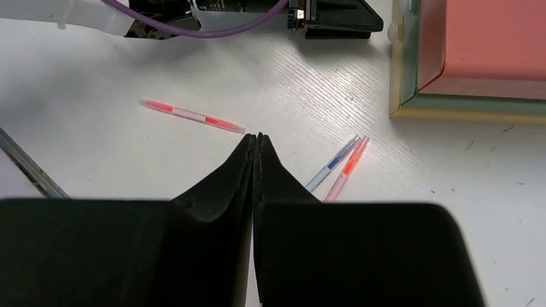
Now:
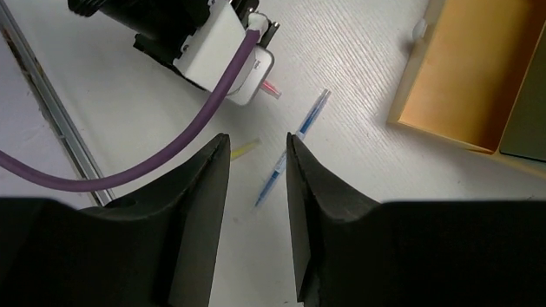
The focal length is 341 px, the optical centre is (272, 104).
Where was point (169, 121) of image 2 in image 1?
[163, 183]
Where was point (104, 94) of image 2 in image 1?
[104, 179]
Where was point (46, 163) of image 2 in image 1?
hidden
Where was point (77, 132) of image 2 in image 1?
hidden
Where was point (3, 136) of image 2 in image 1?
hidden
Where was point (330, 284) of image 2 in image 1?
on the gripper
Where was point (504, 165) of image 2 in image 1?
[441, 123]
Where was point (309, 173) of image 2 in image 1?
on the gripper
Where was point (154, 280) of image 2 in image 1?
on the gripper
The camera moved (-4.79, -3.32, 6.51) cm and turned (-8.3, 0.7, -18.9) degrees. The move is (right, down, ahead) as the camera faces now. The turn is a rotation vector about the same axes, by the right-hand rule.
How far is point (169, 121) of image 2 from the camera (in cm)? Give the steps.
Match in image 1: (163, 183)
Lens distortion: small
With the camera's turn undone = (163, 183) rotated by (8.3, -0.7, 18.9) degrees = (149, 94)
Disparity in y = 94 - 121 = -27 px
Pixels from centre = 94 - 104 = -10 px
Depth = (focal length · move down - pixels from centre · move ahead) / disparity = (341 · (-3.32) - (-10) · 6.51) / (-27) = (-1132.12 - (-65.1)) / (-27) = -1067.02 / (-27) = 39.5 cm
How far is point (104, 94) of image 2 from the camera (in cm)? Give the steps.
Match in image 1: (104, 179)
Lens distortion: small
With the camera's turn undone = (104, 179) rotated by (8.3, -0.7, 18.9) degrees = (93, 71)
Disparity in y = 71 - 94 = -23 px
Pixels from centre = 71 - 104 = -33 px
Depth = (focal length · move down - pixels from centre · move ahead) / disparity = (341 · (-3.32) - (-33) · 6.51) / (-23) = (-1132.12 - (-214.83)) / (-23) = -917.29 / (-23) = 39.9 cm
